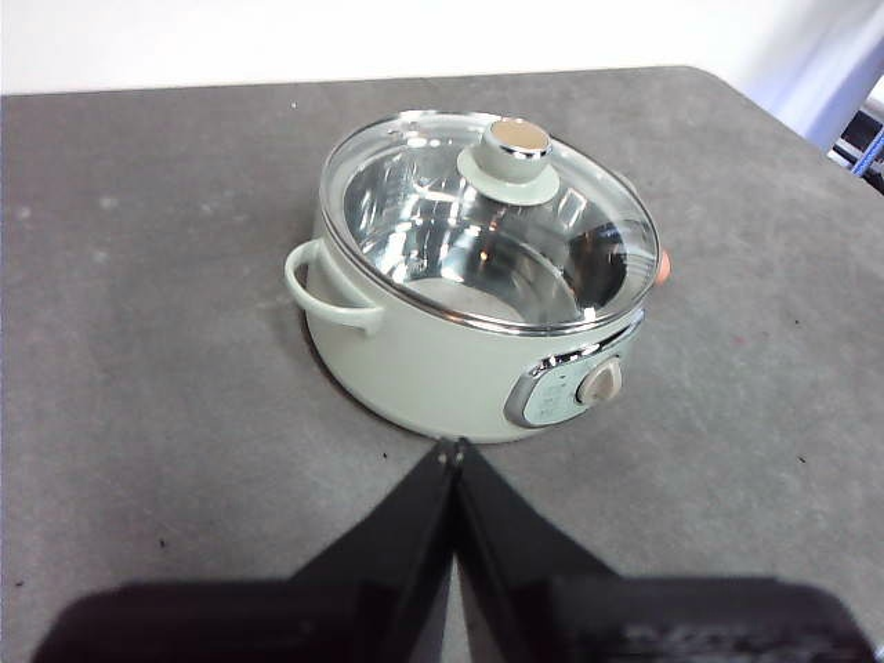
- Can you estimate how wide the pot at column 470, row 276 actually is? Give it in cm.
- Around 21.7 cm, I'd say.
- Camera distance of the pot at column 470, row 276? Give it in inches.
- 21.8 in, roughly.
